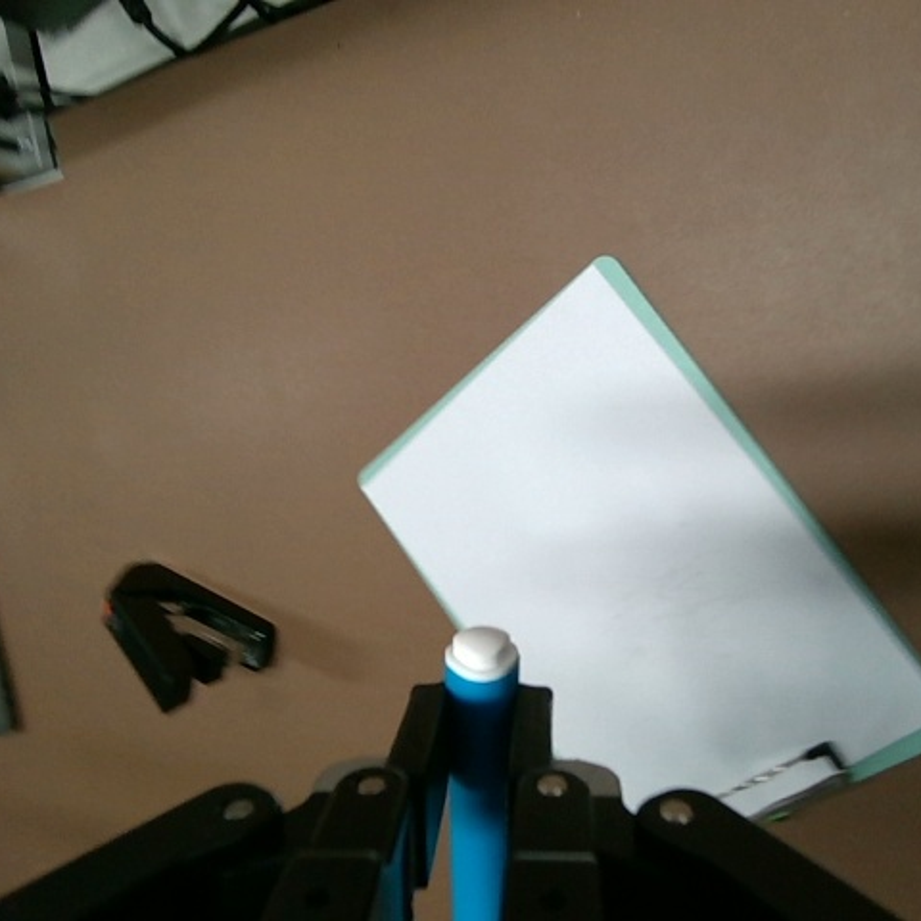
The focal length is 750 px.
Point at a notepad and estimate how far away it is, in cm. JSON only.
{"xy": [588, 507], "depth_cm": 43.1}
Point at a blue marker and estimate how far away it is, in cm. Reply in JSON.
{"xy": [480, 657], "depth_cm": 15.0}
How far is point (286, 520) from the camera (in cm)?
52.5
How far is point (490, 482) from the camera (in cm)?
45.4
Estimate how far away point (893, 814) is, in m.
0.393
